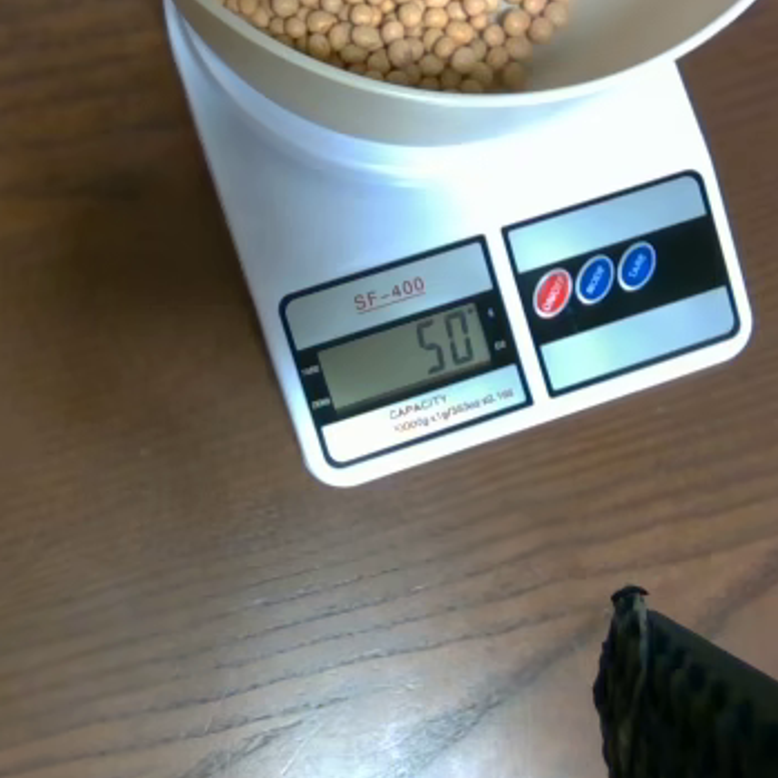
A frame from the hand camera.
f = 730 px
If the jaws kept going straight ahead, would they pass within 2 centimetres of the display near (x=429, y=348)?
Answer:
no
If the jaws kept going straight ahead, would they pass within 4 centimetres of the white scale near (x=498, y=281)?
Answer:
no
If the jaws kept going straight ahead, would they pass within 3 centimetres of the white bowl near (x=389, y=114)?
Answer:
no
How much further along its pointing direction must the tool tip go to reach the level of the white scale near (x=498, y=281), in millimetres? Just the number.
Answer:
146
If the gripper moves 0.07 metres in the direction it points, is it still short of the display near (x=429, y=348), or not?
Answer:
yes
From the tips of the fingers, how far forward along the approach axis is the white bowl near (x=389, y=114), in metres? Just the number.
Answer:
0.095
